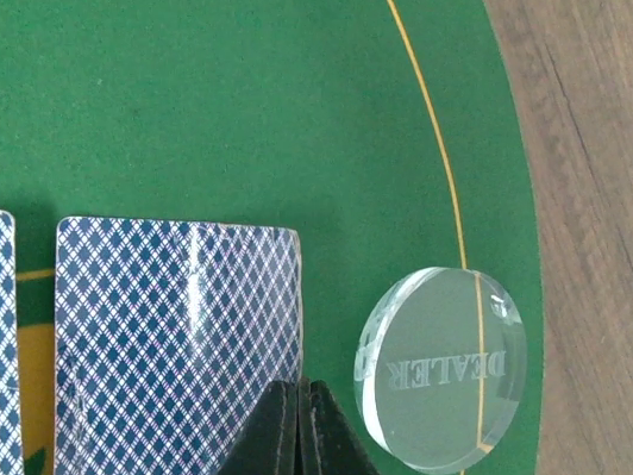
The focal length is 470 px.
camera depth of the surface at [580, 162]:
18.3 cm
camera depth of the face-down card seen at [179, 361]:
9.9 cm
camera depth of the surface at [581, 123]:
18.3 cm
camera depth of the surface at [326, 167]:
12.6 cm
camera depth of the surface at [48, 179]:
9.3 cm
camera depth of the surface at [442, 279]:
13.6 cm
